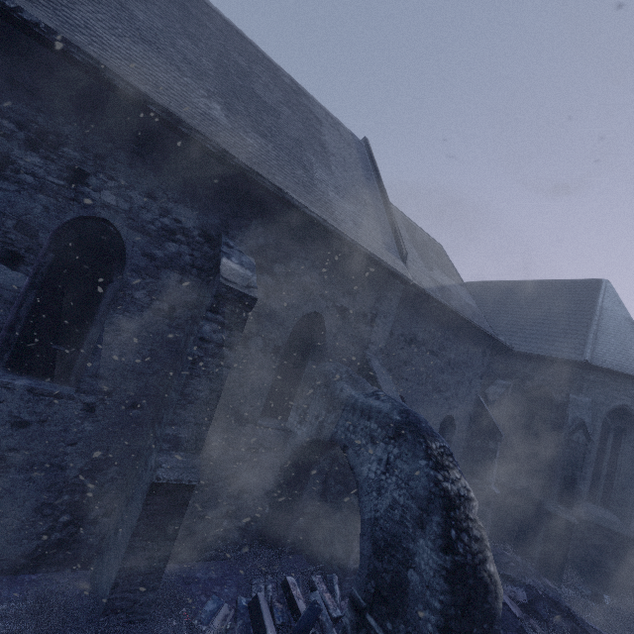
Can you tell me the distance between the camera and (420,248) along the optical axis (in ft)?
41.2

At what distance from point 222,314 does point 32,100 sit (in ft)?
12.8

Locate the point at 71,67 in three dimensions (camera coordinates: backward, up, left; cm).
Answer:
(-460, 362, 356)

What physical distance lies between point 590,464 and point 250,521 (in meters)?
11.8

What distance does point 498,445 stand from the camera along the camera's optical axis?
36.8 ft

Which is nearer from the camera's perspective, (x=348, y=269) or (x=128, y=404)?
(x=128, y=404)

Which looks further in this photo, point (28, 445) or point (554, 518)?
point (554, 518)

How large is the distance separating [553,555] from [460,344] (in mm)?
6865

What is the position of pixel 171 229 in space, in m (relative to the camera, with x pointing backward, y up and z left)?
(-5.46, 1.51, 2.50)

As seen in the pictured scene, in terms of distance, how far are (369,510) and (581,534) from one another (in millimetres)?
10917

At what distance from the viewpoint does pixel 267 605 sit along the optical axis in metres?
5.16

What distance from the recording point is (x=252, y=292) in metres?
5.23

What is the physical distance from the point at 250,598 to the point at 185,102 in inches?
347

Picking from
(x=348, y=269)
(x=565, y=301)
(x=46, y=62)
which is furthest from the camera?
(x=565, y=301)

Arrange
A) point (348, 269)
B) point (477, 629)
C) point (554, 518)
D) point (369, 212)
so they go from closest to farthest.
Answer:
point (477, 629) < point (348, 269) < point (369, 212) < point (554, 518)

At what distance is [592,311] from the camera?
13.5 metres

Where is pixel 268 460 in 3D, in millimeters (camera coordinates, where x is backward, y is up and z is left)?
(-6793, -3067, 1030)

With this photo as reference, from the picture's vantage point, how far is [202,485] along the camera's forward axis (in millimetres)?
6035

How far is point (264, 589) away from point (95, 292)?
597 centimetres

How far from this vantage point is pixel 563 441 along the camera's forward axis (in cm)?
1106

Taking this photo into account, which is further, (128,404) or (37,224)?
(128,404)

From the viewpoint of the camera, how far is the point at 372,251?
7.68 m

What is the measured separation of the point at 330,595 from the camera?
576 cm
